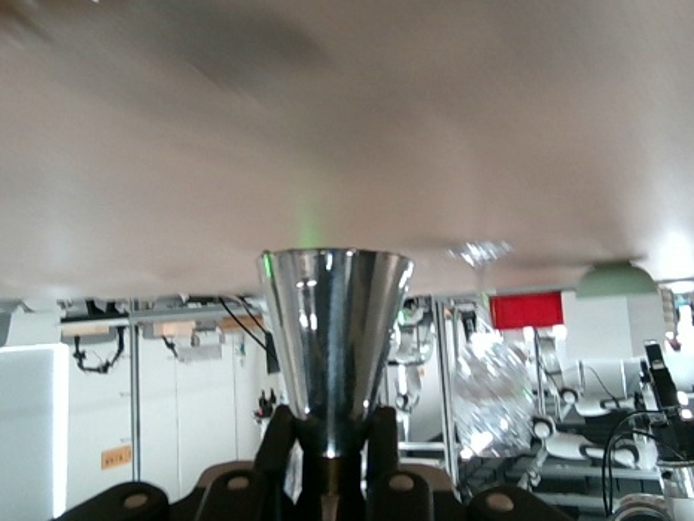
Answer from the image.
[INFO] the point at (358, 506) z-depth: 136 millimeters.
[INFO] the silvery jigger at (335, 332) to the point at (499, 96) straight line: 84 millimeters.
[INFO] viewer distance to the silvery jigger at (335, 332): 134 millimeters.
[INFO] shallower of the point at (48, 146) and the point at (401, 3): The point at (401, 3).
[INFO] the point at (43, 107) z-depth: 154 millimeters.
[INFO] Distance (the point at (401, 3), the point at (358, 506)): 111 millimeters.
